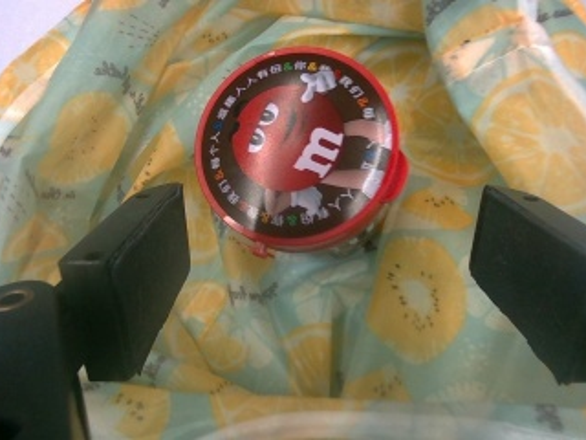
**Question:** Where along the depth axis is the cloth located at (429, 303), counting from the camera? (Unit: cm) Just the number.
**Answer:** 15.1

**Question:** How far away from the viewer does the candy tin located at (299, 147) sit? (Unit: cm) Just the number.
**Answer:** 12.1

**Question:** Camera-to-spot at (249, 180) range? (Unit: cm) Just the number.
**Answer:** 12.3

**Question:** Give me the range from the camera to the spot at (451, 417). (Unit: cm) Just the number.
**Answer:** 10.8

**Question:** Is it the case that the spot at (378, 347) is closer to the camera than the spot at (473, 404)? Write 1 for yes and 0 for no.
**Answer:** 0

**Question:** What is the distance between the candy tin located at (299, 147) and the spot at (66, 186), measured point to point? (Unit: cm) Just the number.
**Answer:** 11.8

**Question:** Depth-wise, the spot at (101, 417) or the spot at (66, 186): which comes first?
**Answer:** spot at (101, 417)

